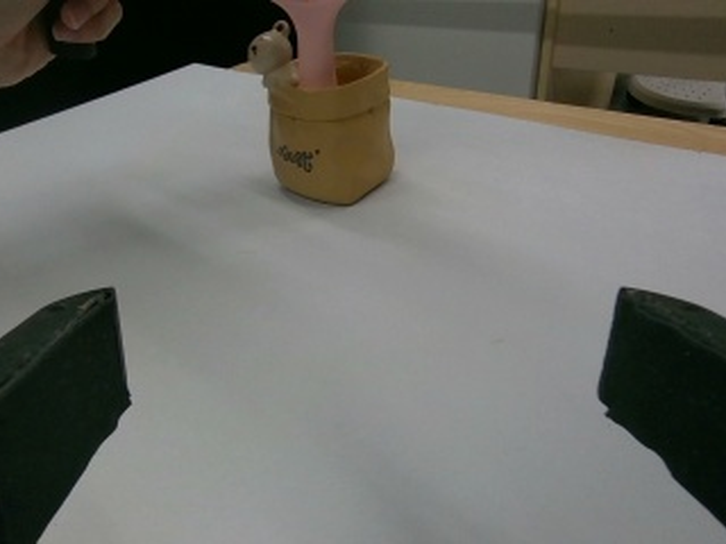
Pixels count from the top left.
(1) What's the distance between the point at (350, 60) and the tan holder at (332, 128)?
A: 65 millimetres B: 38 millimetres
Solution: A
(2) Guess how far the tan holder at (332, 128) is from the lens.
A: 584 millimetres B: 289 millimetres
Solution: B
(3) Compute the norm of the vector from the point at (89, 112) to the point at (688, 155).
A: 892 millimetres B: 385 millimetres C: 586 millimetres
Solution: C
(4) How far off is the point at (146, 214) from whoever took this picture?
A: 688 millimetres B: 339 millimetres
Solution: B
(5) Hey, which is nearer the camera, the point at (518, 361) or the point at (57, 420)?
A: the point at (57, 420) B: the point at (518, 361)
Solution: A
(6) Between the point at (518, 361) and the point at (57, 420), what's the distance?
A: 786 millimetres B: 1648 millimetres C: 375 millimetres D: 179 millimetres
Solution: D
(7) Where along the depth axis is the point at (688, 155), counting from the camera?
A: 569 millimetres B: 1604 millimetres C: 955 millimetres D: 339 millimetres
Solution: D
(8) The point at (350, 60) — depth?
A: 324 millimetres B: 588 millimetres
Solution: A
